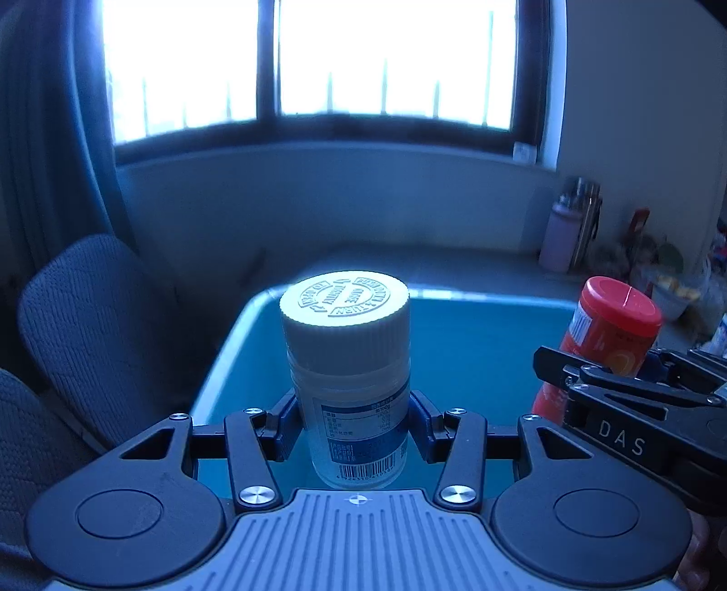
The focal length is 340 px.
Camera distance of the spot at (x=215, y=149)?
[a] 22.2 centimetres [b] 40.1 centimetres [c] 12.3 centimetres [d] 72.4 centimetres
d
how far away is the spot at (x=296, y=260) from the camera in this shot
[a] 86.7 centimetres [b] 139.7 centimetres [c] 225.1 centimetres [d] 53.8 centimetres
a
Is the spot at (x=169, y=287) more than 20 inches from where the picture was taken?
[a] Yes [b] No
a
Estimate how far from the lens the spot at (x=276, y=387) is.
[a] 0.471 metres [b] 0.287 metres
b
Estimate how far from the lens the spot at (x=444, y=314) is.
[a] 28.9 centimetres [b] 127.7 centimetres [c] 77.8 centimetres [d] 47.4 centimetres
a
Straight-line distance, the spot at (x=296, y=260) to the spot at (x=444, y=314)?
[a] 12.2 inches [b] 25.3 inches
b
